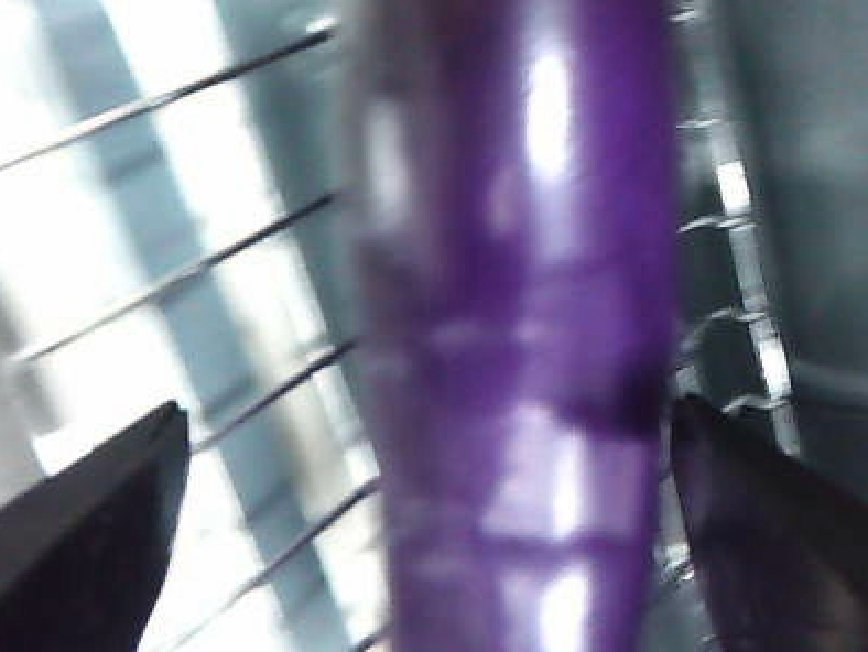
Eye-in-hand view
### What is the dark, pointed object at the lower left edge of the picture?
It appears to be one of the gripper's fingers.

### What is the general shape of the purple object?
Long and roughly cylindrical

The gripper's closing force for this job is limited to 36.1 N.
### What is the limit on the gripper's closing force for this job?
36.1 N

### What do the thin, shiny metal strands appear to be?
Wires of a metal rack or basket

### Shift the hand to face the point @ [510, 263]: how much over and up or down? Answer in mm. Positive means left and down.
-8, -25

